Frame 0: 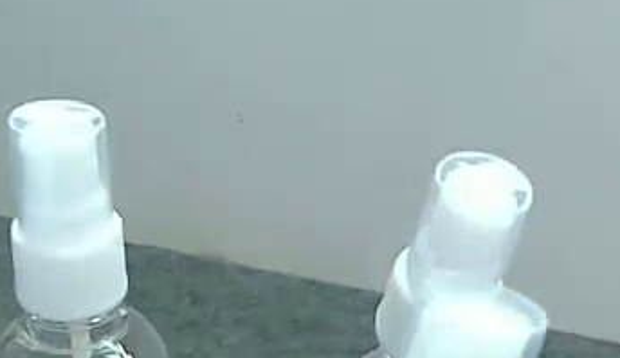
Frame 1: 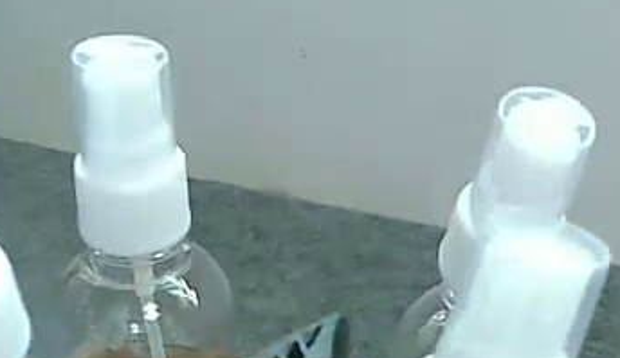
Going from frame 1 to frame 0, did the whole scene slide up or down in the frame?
Down
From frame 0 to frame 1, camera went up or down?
Down
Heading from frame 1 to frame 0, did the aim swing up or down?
Up
